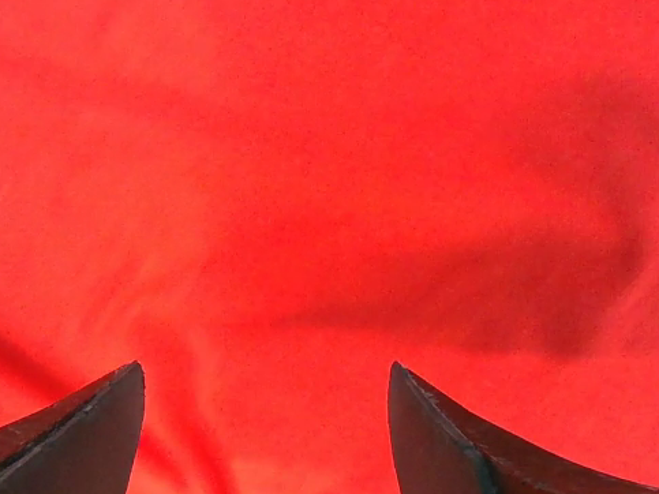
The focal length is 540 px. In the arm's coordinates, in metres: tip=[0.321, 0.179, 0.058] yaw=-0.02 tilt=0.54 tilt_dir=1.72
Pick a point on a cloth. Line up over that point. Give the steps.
Cloth: at (264, 193)
Where the gripper would land: (281, 321)
Offset right in the picture ≈ -0.006 m
Offset up in the picture ≈ 0.045 m
Picture right, in the arm's axes = (cos(yaw), sin(yaw)) = (cos(-0.02), sin(-0.02)) = (1.000, -0.020)
Picture up, in the arm's axes = (-sin(yaw), cos(yaw)) = (0.020, 1.000)
Move = offset right · picture right + offset up · picture up = -0.006 · (1.000, -0.020) + 0.045 · (0.020, 1.000) = (-0.005, 0.045) m
Target = tip + move = (0.321, 0.179) + (-0.005, 0.045) = (0.316, 0.224) m
Distance to move = √((-0.005)² + 0.045²) = 0.045 m
Lined up already (within 0.02 m)? 0.045 ≥ 0.02, so no
